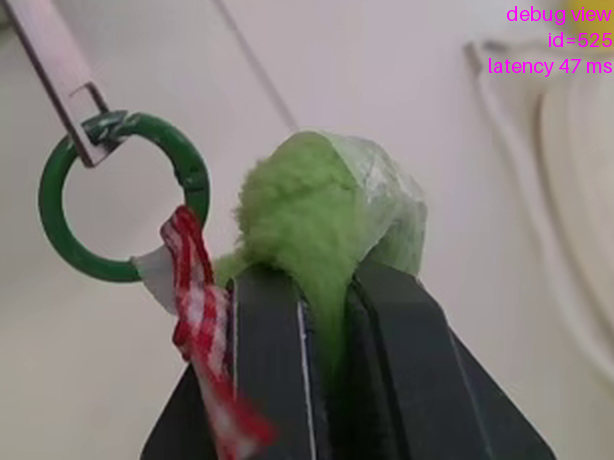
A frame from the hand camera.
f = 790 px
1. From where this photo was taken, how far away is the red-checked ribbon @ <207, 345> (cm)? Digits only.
7
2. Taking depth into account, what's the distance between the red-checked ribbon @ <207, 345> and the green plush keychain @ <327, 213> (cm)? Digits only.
2
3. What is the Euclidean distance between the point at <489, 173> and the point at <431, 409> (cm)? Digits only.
34
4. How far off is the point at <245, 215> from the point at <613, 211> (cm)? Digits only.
33
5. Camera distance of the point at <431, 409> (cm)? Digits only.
7
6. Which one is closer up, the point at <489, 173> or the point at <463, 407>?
point at <463, 407>
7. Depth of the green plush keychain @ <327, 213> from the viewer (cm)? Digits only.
9
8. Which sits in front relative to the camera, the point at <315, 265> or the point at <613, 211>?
point at <315, 265>
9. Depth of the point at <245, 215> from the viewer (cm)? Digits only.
9
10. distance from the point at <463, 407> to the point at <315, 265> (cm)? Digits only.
2
